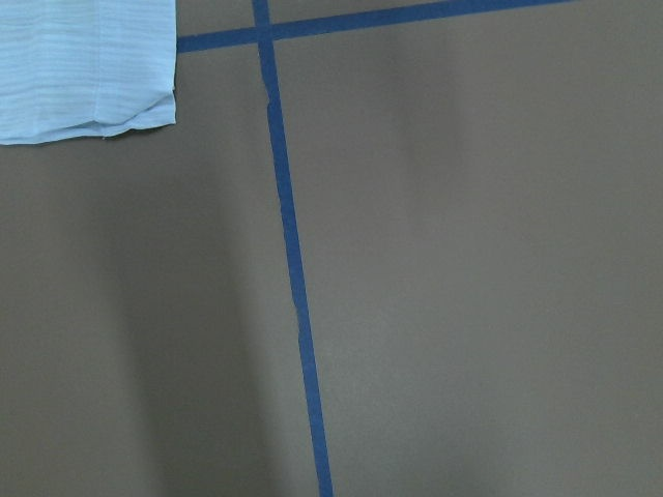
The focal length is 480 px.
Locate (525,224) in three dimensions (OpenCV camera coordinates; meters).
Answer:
(0.133, -0.016, 0.330)

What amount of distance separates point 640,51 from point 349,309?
0.259m

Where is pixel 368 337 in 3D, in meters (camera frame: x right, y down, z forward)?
(0.025, 0.064, 0.338)

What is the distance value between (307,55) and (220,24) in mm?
60

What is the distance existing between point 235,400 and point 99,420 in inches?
3.87

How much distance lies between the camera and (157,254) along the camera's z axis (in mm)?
331

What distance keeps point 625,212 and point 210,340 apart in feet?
0.983

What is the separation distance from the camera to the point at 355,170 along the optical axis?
0.324m

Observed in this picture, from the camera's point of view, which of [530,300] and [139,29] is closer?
[139,29]

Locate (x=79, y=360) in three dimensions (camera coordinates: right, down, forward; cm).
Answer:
(-18.0, 8.1, 33.9)

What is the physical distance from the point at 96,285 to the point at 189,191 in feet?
0.306

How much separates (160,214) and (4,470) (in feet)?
0.721

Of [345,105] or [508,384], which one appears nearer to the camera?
[345,105]

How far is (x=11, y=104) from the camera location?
1.038ft

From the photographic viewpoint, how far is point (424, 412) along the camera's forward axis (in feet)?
1.123

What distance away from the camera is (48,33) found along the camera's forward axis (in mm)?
310

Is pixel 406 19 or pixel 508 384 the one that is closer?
pixel 406 19

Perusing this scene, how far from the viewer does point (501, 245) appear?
1.089 ft

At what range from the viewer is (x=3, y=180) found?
324mm

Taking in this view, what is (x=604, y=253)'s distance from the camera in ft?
1.083

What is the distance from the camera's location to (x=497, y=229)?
0.331m
